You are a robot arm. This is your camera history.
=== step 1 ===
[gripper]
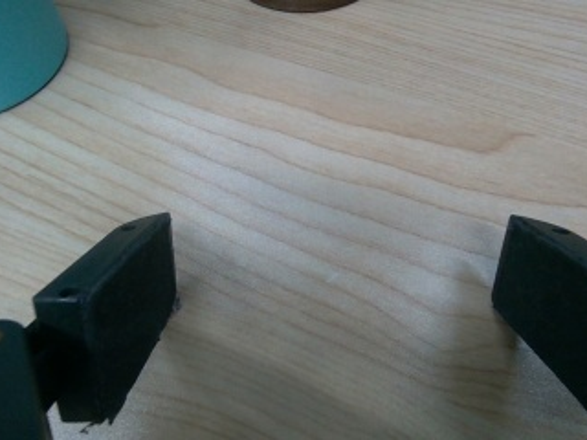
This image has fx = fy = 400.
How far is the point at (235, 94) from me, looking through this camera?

The point at (235, 94) appears at a camera distance of 133 mm.

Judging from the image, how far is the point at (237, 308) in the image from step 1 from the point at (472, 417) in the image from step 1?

Measured in 3D, the distance from the point at (237, 308) in the image from step 1 to the point at (472, 417) in the image from step 1 is 59 mm.

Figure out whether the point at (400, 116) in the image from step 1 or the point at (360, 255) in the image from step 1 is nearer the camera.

Out of the point at (360, 255) in the image from step 1 and the point at (400, 116) in the image from step 1, closest to the camera is the point at (360, 255) in the image from step 1.

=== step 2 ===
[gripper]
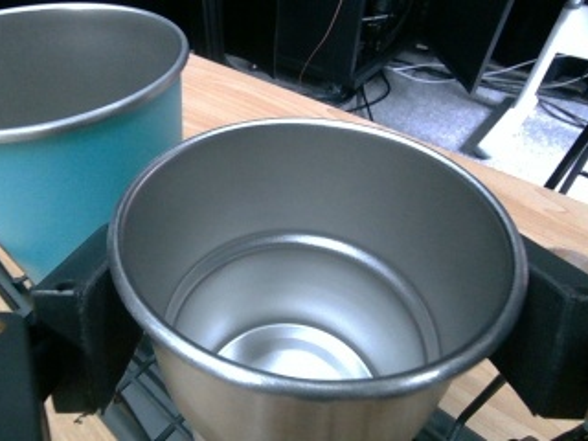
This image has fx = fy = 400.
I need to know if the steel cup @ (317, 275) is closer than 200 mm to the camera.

Yes

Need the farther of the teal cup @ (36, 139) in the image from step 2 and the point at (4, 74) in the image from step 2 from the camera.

Looking at the teal cup @ (36, 139) in the image from step 2 and the point at (4, 74) in the image from step 2, the one further back is the point at (4, 74) in the image from step 2.

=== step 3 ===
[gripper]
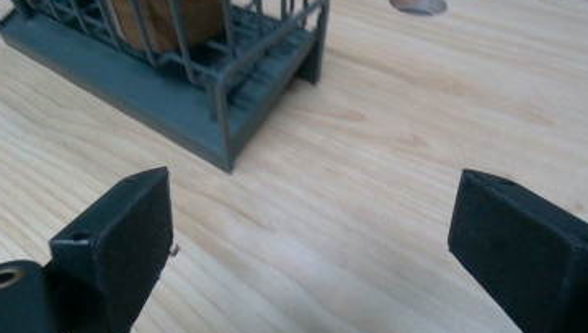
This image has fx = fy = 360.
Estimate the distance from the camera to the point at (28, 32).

In camera coordinates, the point at (28, 32) has a depth of 247 mm.

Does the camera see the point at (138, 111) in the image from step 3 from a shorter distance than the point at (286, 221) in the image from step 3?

No

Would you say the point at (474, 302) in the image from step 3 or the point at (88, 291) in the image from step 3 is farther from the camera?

As for the point at (474, 302) in the image from step 3 and the point at (88, 291) in the image from step 3, the farther away is the point at (474, 302) in the image from step 3.

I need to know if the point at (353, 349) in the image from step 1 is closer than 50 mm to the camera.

No

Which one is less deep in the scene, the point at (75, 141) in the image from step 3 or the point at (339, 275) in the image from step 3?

Comparing the point at (75, 141) in the image from step 3 with the point at (339, 275) in the image from step 3, the nearer to the camera is the point at (339, 275) in the image from step 3.

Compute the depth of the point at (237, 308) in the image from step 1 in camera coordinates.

The point at (237, 308) in the image from step 1 appears at a camera distance of 100 mm.

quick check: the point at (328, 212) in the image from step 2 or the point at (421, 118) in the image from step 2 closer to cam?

Between the point at (328, 212) in the image from step 2 and the point at (421, 118) in the image from step 2, the one more in the foreground is the point at (328, 212) in the image from step 2.

